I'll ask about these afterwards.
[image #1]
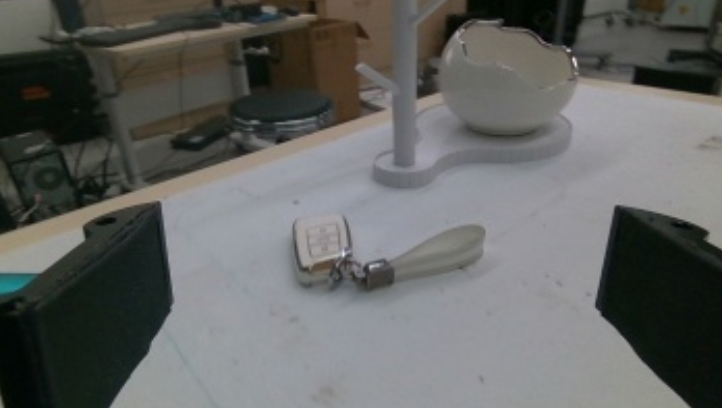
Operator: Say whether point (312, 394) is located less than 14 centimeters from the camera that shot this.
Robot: No.
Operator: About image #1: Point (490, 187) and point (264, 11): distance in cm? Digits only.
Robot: 144.4
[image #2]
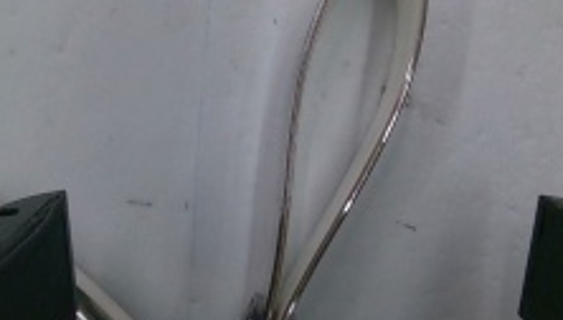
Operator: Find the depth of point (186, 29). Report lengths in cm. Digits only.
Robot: 11.8
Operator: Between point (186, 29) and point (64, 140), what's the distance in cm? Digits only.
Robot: 3.5
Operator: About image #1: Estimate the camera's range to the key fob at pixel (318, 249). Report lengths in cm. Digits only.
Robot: 29.5
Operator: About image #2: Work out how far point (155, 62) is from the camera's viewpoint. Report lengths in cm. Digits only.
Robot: 11.7
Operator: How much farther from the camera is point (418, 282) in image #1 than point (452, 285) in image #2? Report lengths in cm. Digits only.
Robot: 17.2
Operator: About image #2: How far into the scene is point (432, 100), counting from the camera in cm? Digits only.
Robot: 11.7
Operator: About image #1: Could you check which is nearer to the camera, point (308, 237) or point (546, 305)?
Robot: point (546, 305)
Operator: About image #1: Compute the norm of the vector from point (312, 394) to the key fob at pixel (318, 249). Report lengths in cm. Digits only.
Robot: 10.0
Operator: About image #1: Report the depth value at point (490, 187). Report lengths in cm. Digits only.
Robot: 40.0
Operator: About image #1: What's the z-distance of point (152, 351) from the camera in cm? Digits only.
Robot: 24.0
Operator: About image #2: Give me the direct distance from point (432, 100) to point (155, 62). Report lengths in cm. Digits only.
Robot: 5.9
